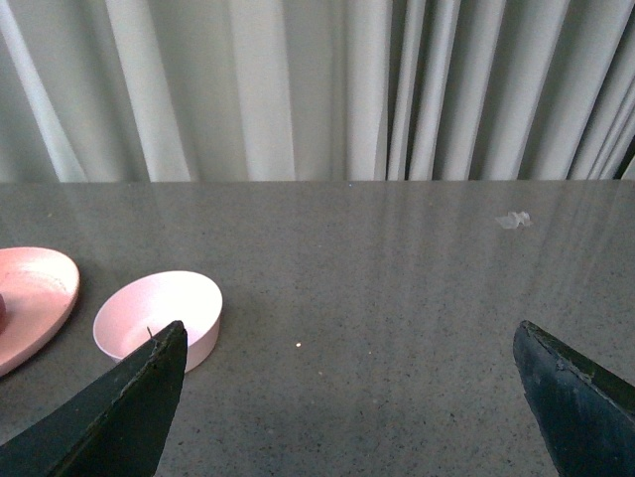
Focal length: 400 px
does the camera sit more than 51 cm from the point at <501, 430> no
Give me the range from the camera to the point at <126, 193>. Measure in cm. around 69.2 cm
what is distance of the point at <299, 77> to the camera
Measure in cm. around 61.5 cm
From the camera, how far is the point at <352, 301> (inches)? around 17.7 in
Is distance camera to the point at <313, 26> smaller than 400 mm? no
